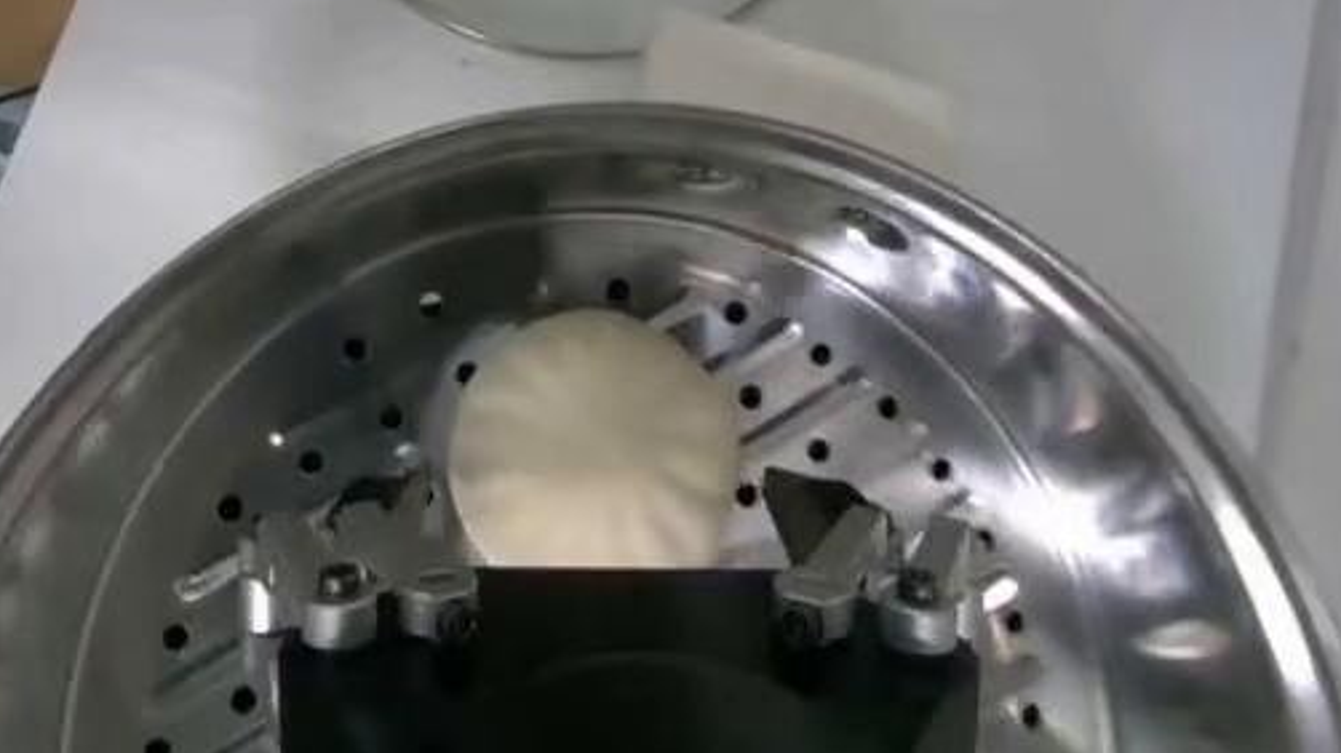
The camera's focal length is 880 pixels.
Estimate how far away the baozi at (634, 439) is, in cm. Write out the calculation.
Real span ~ 7.3 cm
Endpoints: (450, 439), (738, 439)
Span in the image = 738 - 450 = 288 px
Depth = focal length * real span / span in the image = 880 * 7.3 / 288 = 22.3 cm
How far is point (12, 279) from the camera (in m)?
0.394
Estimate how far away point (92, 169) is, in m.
0.405
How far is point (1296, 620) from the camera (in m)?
0.180
